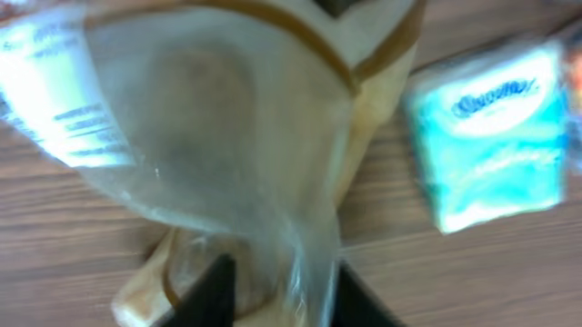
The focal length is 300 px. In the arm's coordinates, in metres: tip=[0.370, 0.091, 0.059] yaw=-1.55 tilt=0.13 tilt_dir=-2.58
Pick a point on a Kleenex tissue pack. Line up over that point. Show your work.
Kleenex tissue pack: at (486, 101)
Where the gripper would land: (280, 165)
Error right in the picture ≈ 0.077 m
Error up in the picture ≈ 0.041 m
Picture right, in the arm's axes = (cos(yaw), sin(yaw)) = (cos(-1.55), sin(-1.55)) = (0.021, -1.000)
Picture up, in the arm's axes = (-sin(yaw), cos(yaw)) = (1.000, 0.021)
Move = error right × picture right + error up × picture up = 0.077 × (0.021, -1.000) + 0.041 × (1.000, 0.021) = (0.043, -0.076) m
New position = tip + move = (0.370, 0.091) + (0.043, -0.076) = (0.413, 0.015) m
Distance to move = √(0.043² + (-0.076)²) = 0.087 m
Already lined up (within 0.02 m)? 0.087 ≥ 0.02, so no
